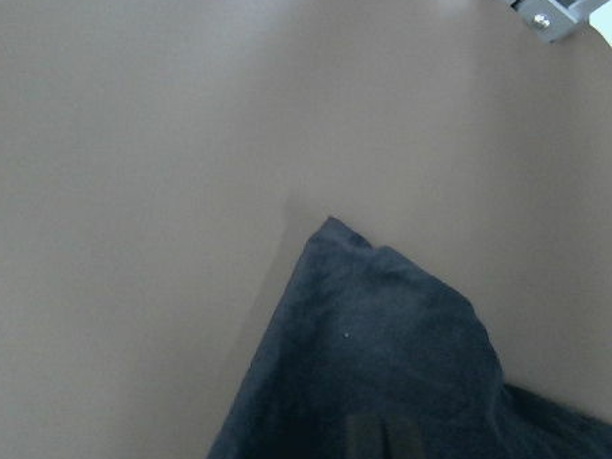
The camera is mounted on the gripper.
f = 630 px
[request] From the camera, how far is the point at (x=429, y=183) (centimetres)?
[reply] That's 32.3 cm.
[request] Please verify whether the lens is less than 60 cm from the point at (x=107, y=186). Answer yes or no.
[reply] yes
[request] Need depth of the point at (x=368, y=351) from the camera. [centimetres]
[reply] It's 27.4 cm away.
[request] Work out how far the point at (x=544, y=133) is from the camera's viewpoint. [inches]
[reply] Approximately 14.1 in.
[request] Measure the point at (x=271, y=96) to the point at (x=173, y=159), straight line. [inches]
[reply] The distance is about 2.3 in.
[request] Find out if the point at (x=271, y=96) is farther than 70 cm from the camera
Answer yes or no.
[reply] no
